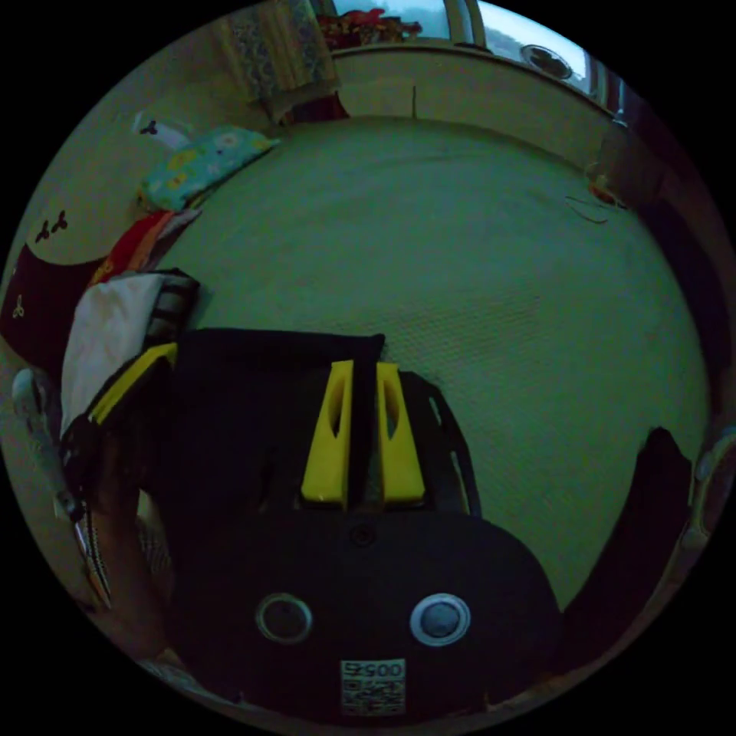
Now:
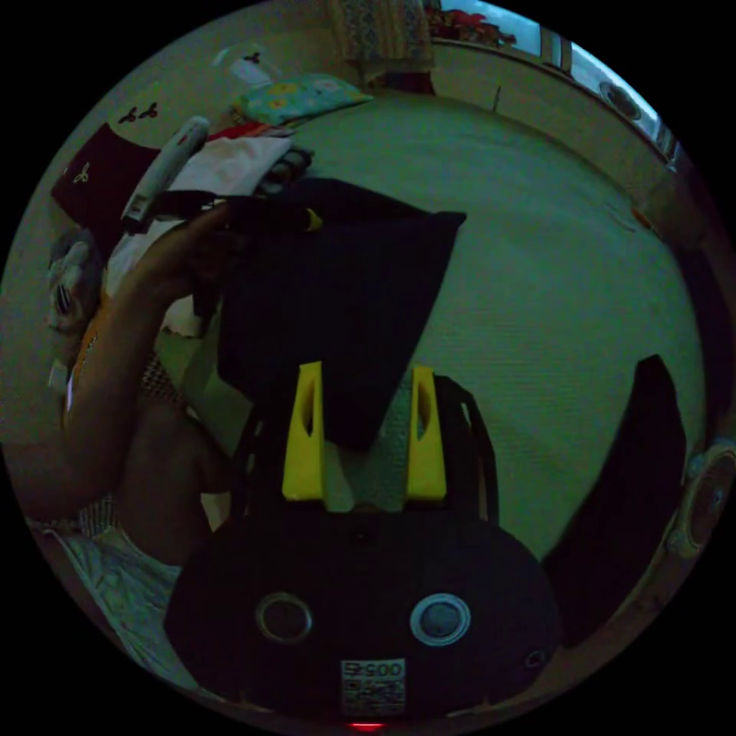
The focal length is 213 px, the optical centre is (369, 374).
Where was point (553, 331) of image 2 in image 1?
[520, 495]
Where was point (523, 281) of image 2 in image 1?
[478, 438]
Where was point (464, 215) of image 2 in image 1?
[383, 343]
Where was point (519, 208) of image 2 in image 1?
[465, 279]
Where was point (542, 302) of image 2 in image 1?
[506, 460]
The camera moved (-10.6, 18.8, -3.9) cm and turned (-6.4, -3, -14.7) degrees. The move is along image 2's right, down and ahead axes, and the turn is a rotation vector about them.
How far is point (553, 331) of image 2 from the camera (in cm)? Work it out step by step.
Same point in image 1: (520, 495)
Lens distortion: too large to triangulate
Depth by eye: about 20.5 cm
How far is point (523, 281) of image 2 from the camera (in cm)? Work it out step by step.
Same point in image 1: (478, 438)
Lens distortion: too large to triangulate
Depth by eye: about 22.5 cm
